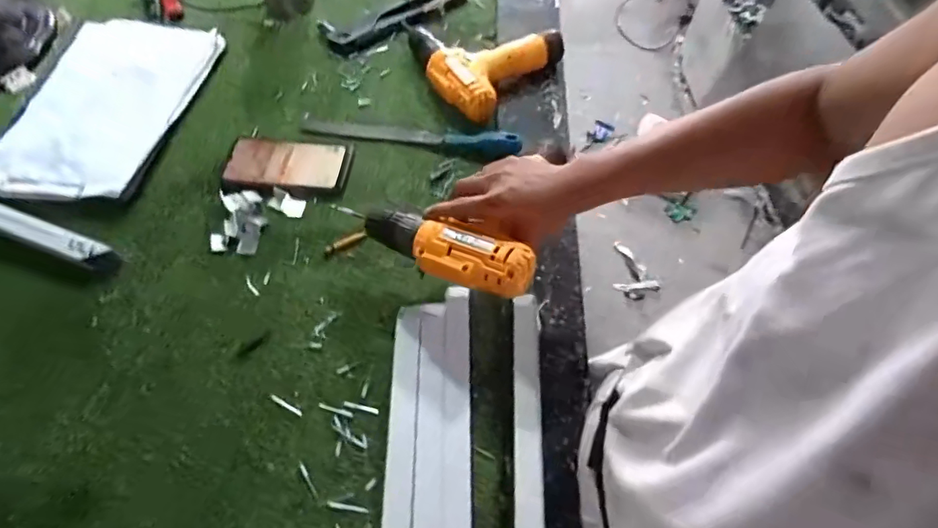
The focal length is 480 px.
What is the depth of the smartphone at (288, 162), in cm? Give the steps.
Opposite edges: (226, 161), (347, 171)
Physical size parallel to the image plane: about 16.2 cm
Size in the image = sqrt((347 - 226)^2 + (171 - 161)^2) = 121 px
Distance from the camera = focal length * physical size / size in the image = 480 * 16.2 / 121 = 64.3 cm
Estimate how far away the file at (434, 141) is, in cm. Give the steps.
Opposite edges: (304, 131), (522, 145)
Physical size parallel to the image plane: about 29.9 cm
Size in the image = sqrt((522 - 304)^2 + (145 - 131)^2) = 218 px
Distance from the camera = focal length * physical size / size in the image = 480 * 29.9 / 218 = 65.8 cm
